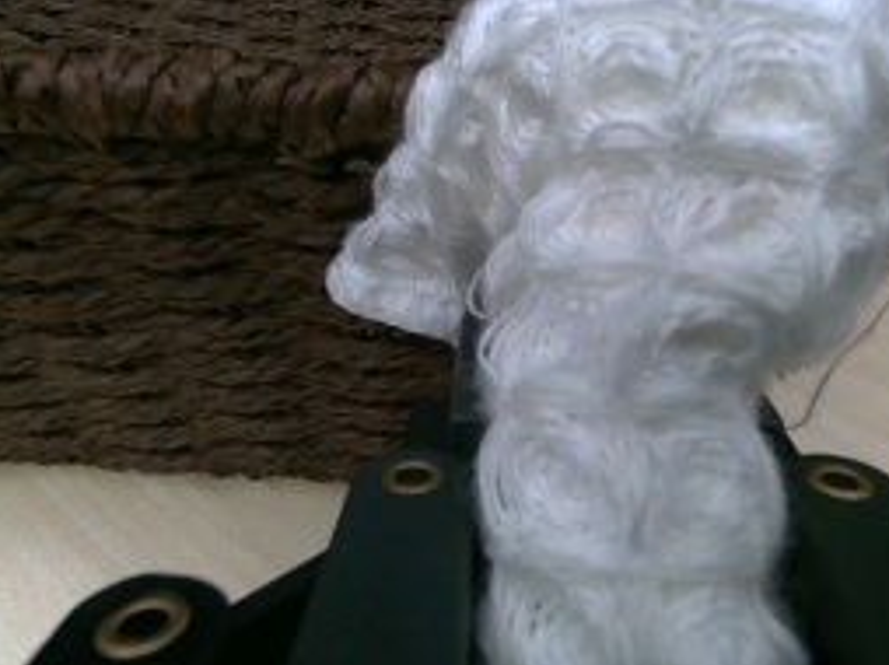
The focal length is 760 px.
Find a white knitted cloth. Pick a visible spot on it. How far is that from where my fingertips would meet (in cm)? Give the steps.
Where the fingertips would meet: at (566, 345), depth: about 11.2 cm
White knitted cloth: at (663, 173), depth: about 6.6 cm
Forward = object depth - fingertip depth = 6.6 - 11.2 = -4.6 cm
Right of the fingertips: about 0.5 cm
Down from the fingertips: about -1.8 cm
Distance = sqrt(forward^2 + right^2 + down^2) = sqrt((-4.6)^2 + 0.5^2 + (-1.8)^2) = 5.0 cm
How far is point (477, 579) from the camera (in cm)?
6.7
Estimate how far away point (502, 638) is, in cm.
6.3
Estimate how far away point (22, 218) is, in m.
0.105
